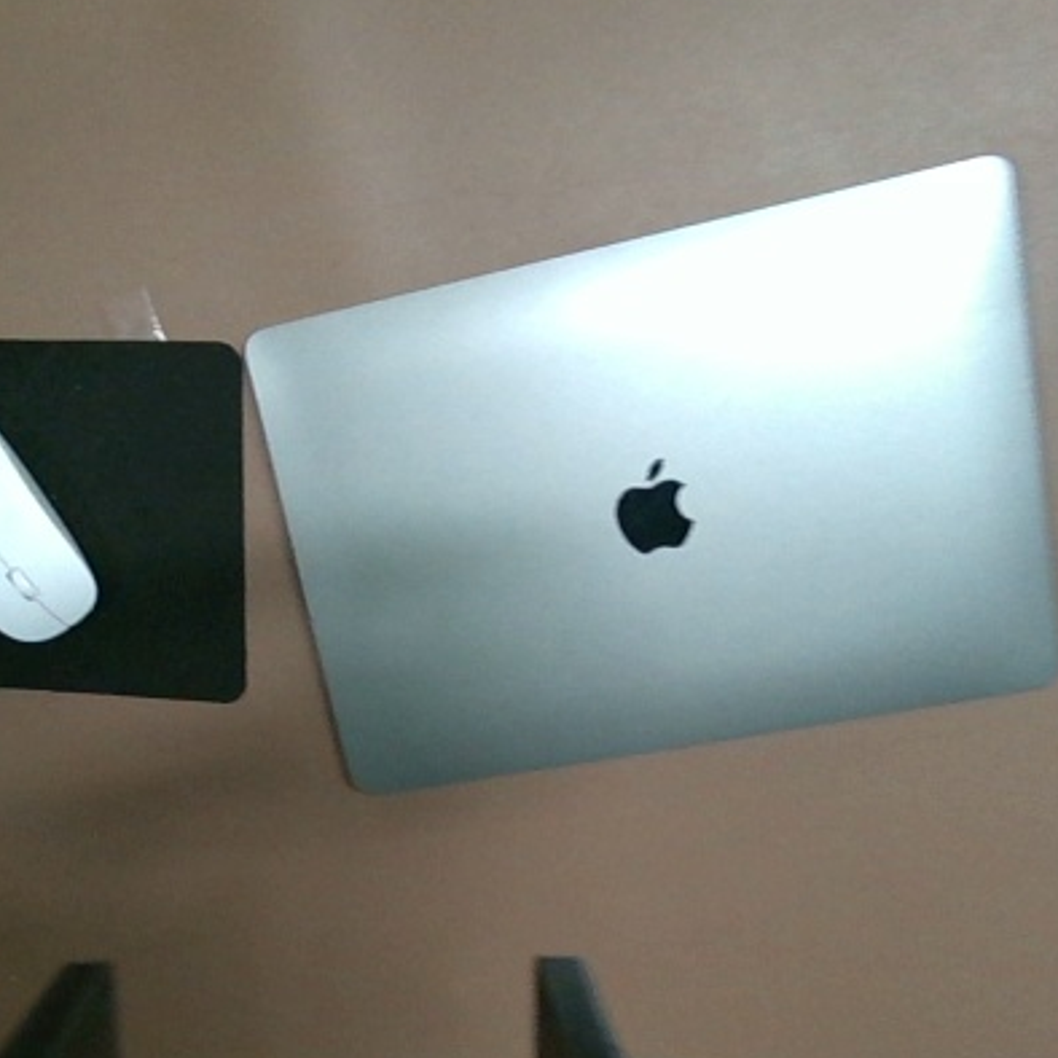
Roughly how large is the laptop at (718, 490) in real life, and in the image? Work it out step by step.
True size ≈ 30.4 cm
Edge pixels: (304, 589), (1035, 415)
Apparent size = √((1035 - 304)² + (589 - 415)²) = 751 px
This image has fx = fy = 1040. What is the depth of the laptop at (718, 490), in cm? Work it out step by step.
Depth = focal length × true size / apparent size = 1040 × 30.4 / 751 = 42.1 cm
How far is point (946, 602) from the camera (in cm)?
42.6
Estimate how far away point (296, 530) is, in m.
0.455
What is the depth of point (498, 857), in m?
0.482
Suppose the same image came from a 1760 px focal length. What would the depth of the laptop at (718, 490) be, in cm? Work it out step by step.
Depth = focal length × true size / apparent size = 1760 × 30.4 / 751 = 71.2 cm
